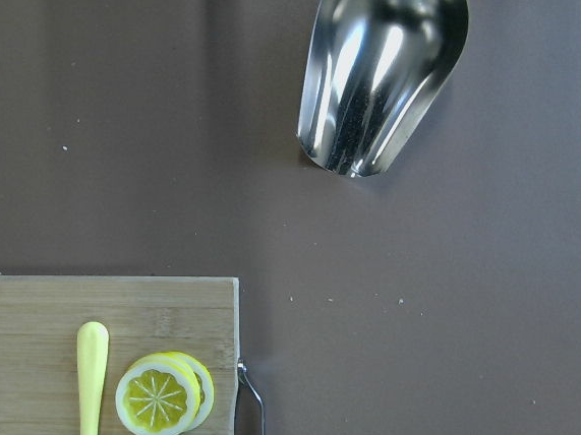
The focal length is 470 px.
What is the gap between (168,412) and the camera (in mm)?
331

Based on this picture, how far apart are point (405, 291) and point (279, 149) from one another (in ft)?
0.46

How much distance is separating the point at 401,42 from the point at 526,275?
189 millimetres

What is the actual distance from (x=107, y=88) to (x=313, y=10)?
0.17 m

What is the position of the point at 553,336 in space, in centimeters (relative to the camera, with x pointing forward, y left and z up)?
(34.3, -19.1, -8.7)

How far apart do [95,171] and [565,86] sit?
13.79 inches

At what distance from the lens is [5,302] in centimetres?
34.7

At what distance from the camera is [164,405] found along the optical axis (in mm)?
331

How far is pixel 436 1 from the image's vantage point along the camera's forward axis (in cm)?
30.6

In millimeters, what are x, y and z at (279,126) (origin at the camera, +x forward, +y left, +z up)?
(350, 8, 68)

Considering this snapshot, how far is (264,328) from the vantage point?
353mm

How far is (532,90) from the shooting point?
1.117 ft

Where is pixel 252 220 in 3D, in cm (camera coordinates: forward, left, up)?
(35.2, 2.8, -0.2)

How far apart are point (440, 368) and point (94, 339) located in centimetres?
25.3

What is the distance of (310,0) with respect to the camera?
1.139ft

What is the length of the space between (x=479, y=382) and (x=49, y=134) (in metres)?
0.37

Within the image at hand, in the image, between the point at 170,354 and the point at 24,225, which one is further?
the point at 24,225

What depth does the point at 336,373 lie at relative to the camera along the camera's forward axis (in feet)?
1.15

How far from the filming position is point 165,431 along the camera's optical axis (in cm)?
33.1
